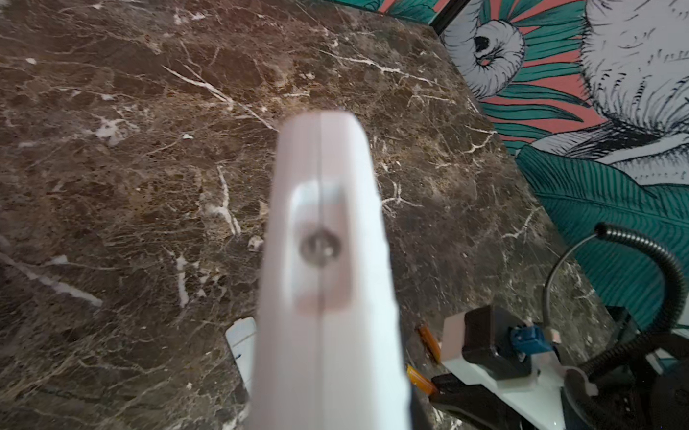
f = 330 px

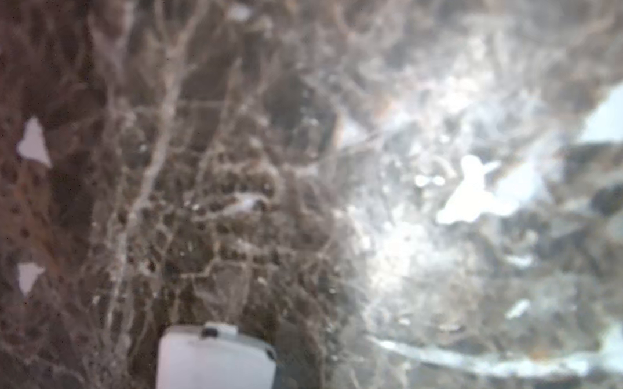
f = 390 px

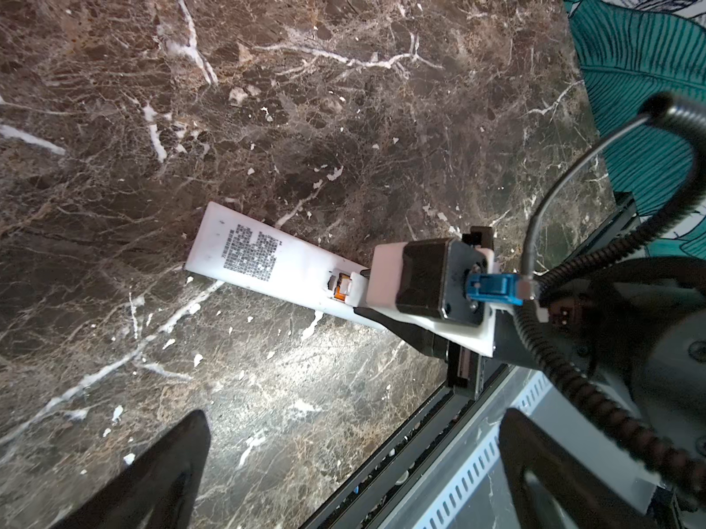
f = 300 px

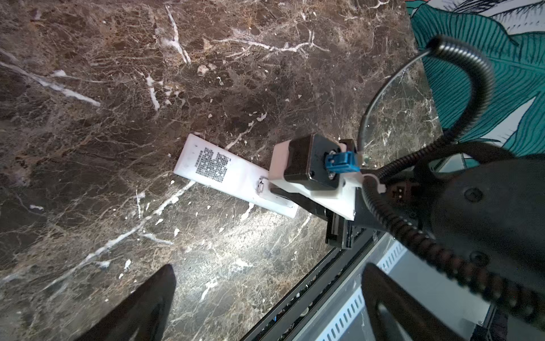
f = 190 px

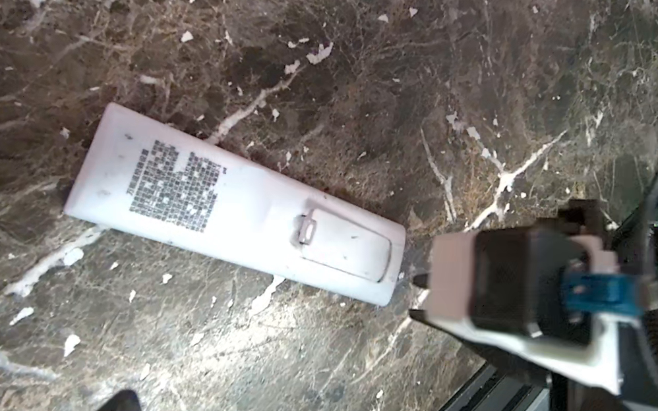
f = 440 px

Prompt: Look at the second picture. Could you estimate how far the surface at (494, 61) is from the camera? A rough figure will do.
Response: ~7 cm

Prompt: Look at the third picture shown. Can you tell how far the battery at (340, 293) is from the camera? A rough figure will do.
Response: ~25 cm

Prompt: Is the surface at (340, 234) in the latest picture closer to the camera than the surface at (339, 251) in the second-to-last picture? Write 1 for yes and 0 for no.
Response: 1

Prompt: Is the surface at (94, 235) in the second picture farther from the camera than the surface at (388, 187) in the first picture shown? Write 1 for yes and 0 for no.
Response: 0

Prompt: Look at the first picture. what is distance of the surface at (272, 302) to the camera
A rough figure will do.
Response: ~6 cm

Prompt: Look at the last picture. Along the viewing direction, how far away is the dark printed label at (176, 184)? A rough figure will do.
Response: ~21 cm

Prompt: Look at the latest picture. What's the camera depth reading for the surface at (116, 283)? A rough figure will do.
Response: ~22 cm

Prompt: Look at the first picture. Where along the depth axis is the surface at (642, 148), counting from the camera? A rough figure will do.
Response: ~60 cm

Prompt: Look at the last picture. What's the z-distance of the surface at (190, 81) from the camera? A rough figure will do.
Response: ~23 cm

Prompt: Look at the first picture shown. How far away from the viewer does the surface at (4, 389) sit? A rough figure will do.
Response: ~21 cm

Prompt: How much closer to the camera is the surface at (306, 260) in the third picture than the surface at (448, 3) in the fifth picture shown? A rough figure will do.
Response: 7 cm

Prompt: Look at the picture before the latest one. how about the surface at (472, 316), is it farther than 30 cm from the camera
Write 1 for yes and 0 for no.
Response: 1

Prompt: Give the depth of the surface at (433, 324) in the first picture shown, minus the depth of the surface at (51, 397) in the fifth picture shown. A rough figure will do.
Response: 20 cm

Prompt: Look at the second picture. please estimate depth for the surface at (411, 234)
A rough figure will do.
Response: ~8 cm

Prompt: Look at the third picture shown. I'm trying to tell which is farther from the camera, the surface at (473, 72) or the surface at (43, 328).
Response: The surface at (473, 72)

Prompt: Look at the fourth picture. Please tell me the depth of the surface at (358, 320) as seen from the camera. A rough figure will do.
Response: ~35 cm

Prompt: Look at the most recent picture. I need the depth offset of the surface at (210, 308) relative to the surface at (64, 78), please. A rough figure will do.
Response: ~4 cm

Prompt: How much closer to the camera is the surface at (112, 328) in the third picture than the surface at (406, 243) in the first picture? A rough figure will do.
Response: 23 cm

